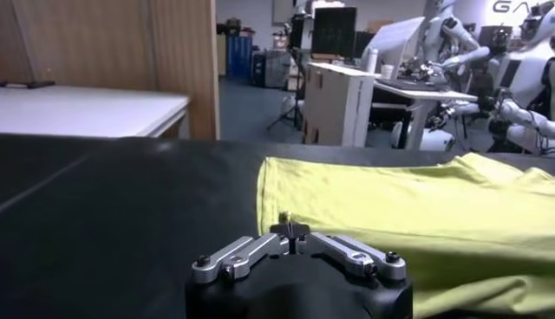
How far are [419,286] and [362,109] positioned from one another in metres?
1.053

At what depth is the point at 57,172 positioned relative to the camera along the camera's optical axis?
43.7 centimetres

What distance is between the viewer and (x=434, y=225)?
35.7 centimetres

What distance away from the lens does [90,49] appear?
4.067 feet

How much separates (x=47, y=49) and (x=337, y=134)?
1315 millimetres

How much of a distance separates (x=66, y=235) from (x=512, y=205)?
590mm

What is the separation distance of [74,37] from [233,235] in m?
1.354

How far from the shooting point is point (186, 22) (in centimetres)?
104.3

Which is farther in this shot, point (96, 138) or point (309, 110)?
point (309, 110)

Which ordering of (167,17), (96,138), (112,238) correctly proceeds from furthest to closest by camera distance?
1. (167,17)
2. (96,138)
3. (112,238)

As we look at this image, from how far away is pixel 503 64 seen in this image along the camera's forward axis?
1.818 metres

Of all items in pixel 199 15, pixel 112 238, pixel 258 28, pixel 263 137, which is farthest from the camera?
pixel 258 28

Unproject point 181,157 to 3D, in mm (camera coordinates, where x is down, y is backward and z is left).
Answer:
(-6, -521, 176)

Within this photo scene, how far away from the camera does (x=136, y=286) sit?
251 mm

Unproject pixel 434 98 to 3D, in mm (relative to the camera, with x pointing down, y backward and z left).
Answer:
(-295, -1345, -741)

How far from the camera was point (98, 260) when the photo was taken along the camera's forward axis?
277 mm

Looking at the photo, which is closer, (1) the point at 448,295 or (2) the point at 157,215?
(1) the point at 448,295

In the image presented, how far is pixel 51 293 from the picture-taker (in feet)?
0.784

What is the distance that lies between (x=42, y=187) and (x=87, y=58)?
1.109 m

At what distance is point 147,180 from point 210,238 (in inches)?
6.94

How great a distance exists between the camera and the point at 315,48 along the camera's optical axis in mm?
2181

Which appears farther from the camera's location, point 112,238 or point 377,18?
point 377,18

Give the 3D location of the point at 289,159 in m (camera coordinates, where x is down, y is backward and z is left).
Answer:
(-0.001, -0.516, -0.020)
